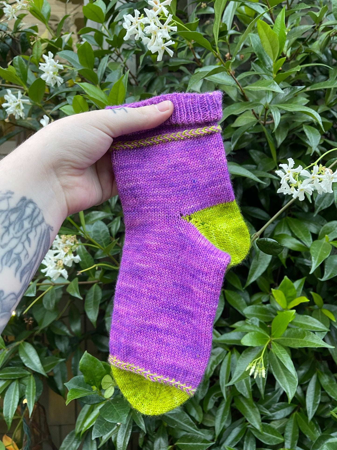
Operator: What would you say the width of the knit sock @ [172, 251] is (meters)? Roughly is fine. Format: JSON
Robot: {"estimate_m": 0.10}
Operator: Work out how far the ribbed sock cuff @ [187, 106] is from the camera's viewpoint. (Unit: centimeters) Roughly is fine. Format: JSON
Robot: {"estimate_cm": 35}
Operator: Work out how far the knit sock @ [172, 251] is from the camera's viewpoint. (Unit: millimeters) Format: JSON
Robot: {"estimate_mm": 358}
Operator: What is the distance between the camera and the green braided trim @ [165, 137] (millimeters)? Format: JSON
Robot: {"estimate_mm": 352}
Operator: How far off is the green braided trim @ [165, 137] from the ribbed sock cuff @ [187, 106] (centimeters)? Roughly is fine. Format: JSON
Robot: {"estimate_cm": 3}
